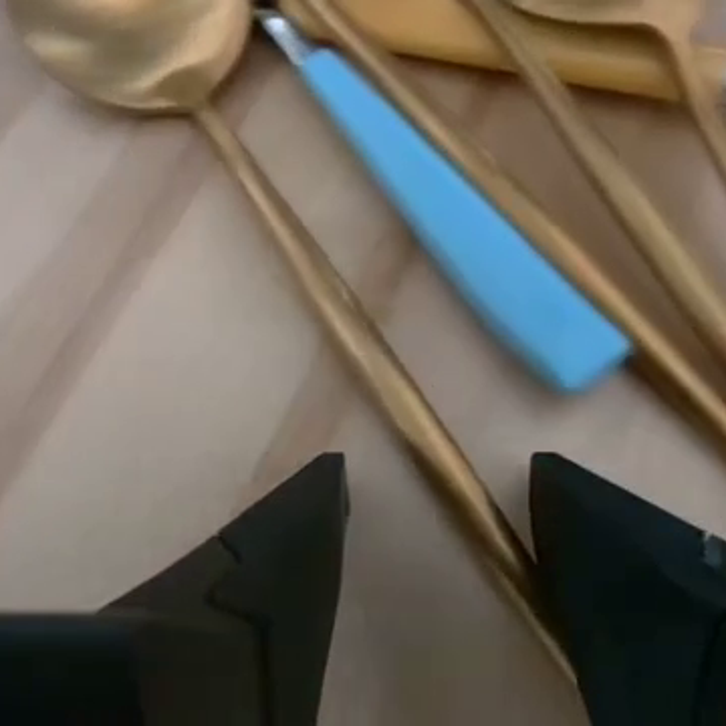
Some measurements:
Q: Which half of a mirrored copy of this photo contains the light blue handle, right or left?
1. left
2. right
A: 1. left
Q: To push the light blue handle off the nearer of the photo's left and right edges, which side of it do I poke, right or left?
1. right
2. left
A: 2. left
